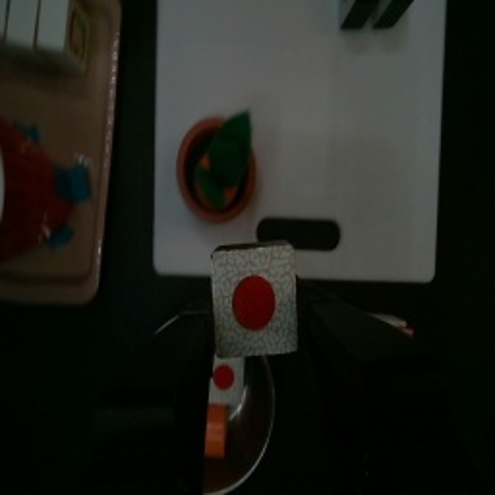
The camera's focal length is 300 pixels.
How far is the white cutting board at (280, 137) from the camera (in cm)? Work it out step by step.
True span ≈ 26.7 cm
Edges: (157, 134), (439, 141)
Span in pixels = √((439 − 157)² + (141 − 134)²) = 282 px
Depth = focal length × true span ÷ span in pixels = 300 × 26.7 ÷ 282 = 28.4 cm
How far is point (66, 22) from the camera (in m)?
0.234
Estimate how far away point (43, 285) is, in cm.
26.5
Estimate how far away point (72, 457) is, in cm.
28.7
